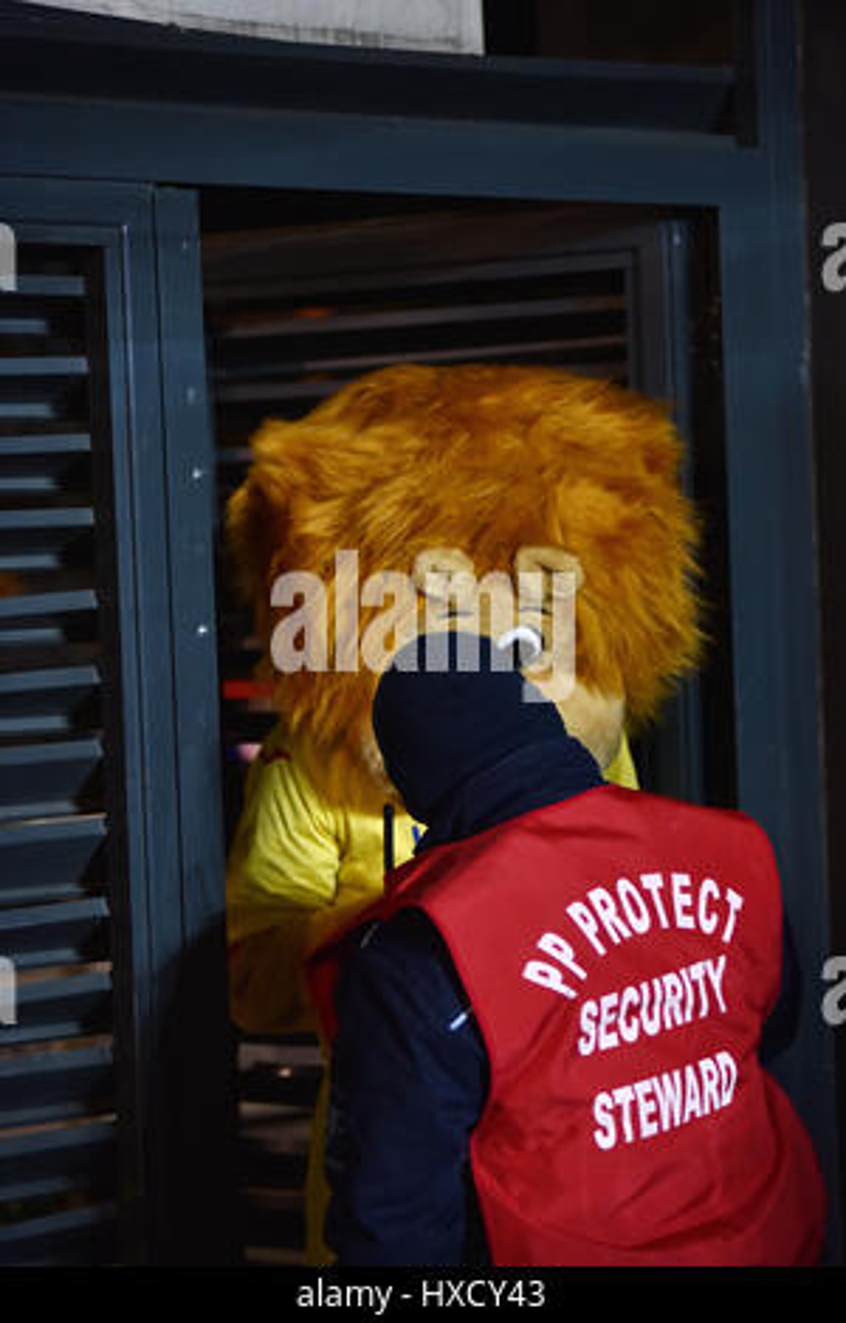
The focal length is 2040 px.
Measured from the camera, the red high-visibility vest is 2.36m away.
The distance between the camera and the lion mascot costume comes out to 2.66m.
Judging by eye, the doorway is 3.10m from the camera.
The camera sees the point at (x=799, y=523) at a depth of 2.81m.
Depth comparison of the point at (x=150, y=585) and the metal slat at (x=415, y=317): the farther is the metal slat at (x=415, y=317).
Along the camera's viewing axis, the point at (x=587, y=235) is 2.89m out.
